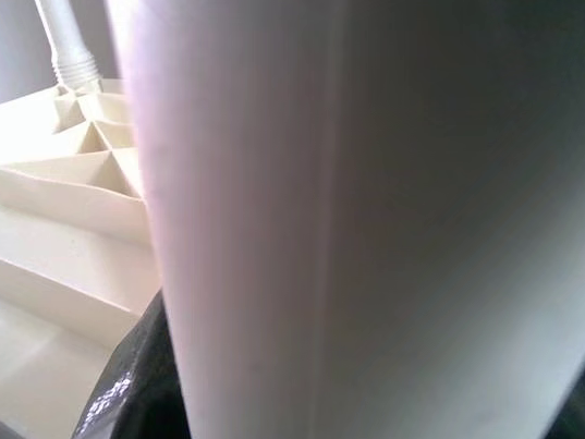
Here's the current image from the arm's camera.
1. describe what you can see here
a smooth, pale greyish rounded surface fills most of the view, very close to the camera and out of focus. on the left there's a cream-white plastic piece with ribs and a ridged white post at the top. something shiny and black shows near the bottom.
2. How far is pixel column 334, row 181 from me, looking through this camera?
4.6 cm
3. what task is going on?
not clear from this view
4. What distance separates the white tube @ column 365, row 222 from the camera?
4.7 cm
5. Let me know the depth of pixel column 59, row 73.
41.2 cm
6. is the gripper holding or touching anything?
can't tell, no gripper fingers are clearly visible
